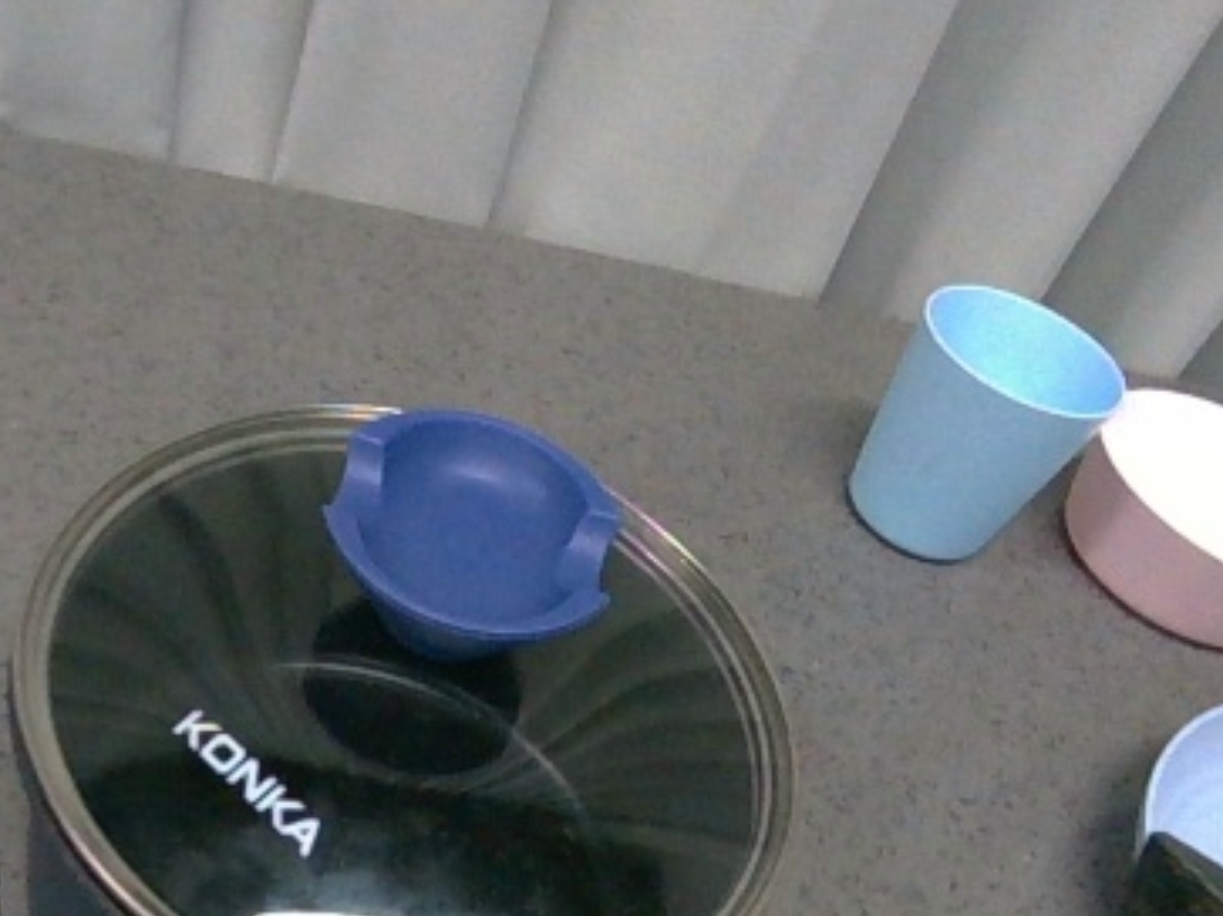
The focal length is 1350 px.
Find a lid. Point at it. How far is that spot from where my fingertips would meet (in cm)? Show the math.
Where the fingertips would meet: at (559, 880), depth ≈ 10.2 cm
Lid: at (331, 772), depth ≈ 25.9 cm
Ahead = object depth − fingertip depth = 25.9 − 10.2 = 15.7 cm
Right of the fingertips ≈ -2.8 cm
Down from the fingertips ≈ 0.8 cm
Total distance = √(ahead² + right² + down²) = √(15.7² + (-2.8)² + 0.8²) = 16.0 cm
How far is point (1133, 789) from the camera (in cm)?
45.5
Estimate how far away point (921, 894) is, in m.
0.399
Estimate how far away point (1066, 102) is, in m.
0.578
